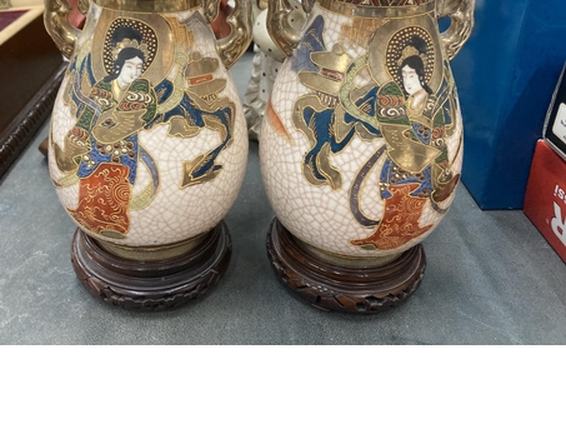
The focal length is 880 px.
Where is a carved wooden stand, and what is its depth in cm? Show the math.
Location: (151, 274)
Endpoints: (78, 277), (226, 268)
Size in pixels = √((226 − 78)² + (277 − 268)²) = 148 px
True size ≈ 10.3 cm
Distance from the camera = focal length × true size / size in pixels = 880 × 10.3 / 148 = 61.2 cm
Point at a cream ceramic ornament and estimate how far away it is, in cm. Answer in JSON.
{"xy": [146, 98], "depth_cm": 54.2}
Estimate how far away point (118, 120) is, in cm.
54.2
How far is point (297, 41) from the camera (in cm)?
58.1
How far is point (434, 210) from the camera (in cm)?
57.0
